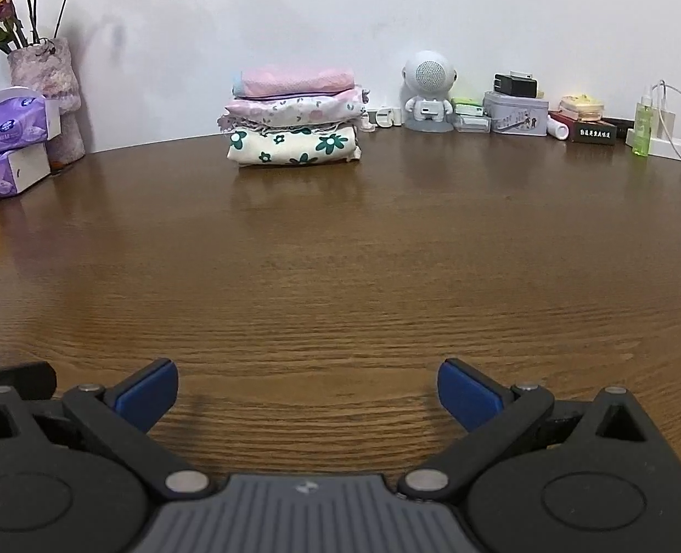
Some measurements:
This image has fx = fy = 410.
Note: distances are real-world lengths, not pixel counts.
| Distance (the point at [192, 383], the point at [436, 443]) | 12.0 cm |
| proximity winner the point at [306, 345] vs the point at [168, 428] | The point at [168, 428] |
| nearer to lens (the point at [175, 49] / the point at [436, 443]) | The point at [436, 443] |
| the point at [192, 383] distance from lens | 19.2 cm |
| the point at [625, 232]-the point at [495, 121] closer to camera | The point at [625, 232] |
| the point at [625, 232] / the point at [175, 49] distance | 72.2 cm |
